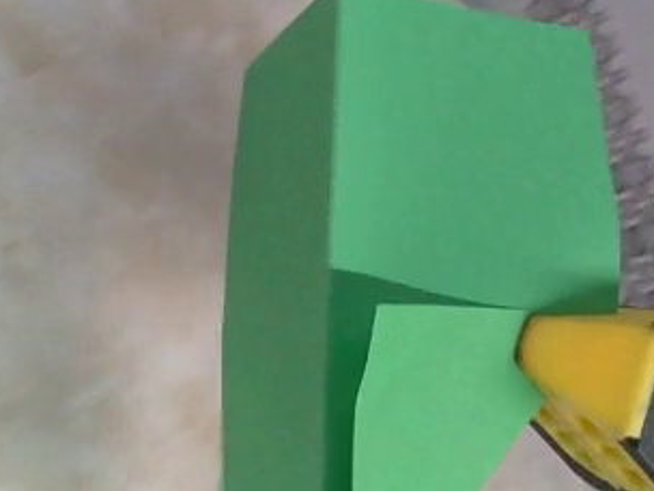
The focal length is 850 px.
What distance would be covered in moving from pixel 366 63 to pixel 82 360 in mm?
171

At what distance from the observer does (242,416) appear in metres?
0.264

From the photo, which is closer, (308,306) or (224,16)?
(308,306)

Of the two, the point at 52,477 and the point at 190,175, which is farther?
the point at 190,175

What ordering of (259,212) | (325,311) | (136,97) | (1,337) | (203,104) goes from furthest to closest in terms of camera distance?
1. (203,104)
2. (136,97)
3. (1,337)
4. (259,212)
5. (325,311)

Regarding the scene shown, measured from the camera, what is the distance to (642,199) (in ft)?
2.490

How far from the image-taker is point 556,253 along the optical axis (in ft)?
0.839

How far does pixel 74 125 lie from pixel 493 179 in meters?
0.196

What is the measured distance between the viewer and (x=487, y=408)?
23.9 cm

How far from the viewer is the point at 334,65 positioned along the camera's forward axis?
241mm

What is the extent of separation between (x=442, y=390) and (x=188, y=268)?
0.633ft

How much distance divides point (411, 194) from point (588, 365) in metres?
0.068

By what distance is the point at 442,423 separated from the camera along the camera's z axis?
0.756ft

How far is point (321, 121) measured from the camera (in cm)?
24.4

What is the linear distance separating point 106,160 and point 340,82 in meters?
0.168

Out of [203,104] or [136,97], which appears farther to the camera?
[203,104]

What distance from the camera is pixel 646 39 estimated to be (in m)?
0.758

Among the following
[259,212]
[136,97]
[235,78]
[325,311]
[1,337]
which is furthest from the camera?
[235,78]

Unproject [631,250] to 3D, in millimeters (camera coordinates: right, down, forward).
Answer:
(273, 4, 763)

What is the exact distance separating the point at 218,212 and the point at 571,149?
20.6 centimetres

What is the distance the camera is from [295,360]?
0.783ft

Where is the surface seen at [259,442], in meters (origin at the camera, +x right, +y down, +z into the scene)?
(-0.020, 0.057, 0.252)

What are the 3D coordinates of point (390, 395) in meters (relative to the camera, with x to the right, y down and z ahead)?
(0.016, 0.038, 0.222)
